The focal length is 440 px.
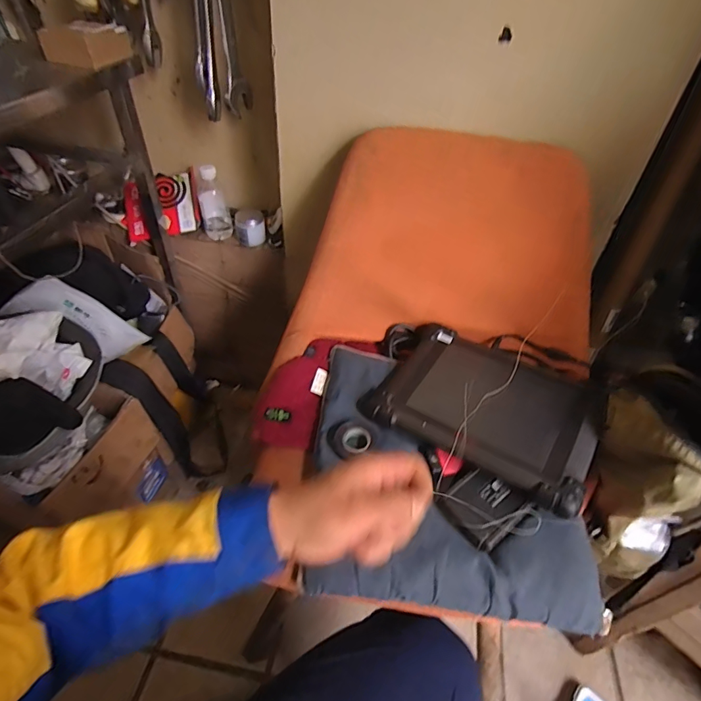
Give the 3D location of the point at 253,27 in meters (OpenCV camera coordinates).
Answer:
(-0.173, -0.574, 0.784)

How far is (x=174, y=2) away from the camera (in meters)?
0.764

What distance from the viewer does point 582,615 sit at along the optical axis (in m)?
0.508

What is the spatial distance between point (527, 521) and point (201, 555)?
0.403 meters

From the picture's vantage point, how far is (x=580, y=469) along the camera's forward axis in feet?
1.814

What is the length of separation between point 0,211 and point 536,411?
1206 mm

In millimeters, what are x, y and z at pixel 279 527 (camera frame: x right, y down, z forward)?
(-60, 149, 372)

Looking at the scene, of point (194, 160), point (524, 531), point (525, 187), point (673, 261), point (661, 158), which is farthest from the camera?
point (194, 160)

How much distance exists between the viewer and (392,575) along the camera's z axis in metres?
0.509

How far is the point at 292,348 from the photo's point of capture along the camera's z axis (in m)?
0.715

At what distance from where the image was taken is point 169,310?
0.978 meters

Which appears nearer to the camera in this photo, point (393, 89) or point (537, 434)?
point (537, 434)

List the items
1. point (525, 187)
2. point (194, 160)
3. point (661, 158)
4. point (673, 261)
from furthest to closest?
point (194, 160) > point (673, 261) > point (661, 158) > point (525, 187)

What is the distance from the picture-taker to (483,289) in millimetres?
725

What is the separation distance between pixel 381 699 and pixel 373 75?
2.962 feet

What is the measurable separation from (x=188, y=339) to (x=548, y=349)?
777 millimetres

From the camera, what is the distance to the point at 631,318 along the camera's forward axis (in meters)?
0.908

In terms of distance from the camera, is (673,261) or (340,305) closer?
(340,305)

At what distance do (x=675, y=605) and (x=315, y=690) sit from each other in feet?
1.800

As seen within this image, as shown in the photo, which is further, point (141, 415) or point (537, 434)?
point (141, 415)

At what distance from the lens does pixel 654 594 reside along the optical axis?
0.676 m

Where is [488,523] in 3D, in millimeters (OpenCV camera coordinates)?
(171, 213, 543)

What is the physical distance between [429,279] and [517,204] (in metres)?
0.174
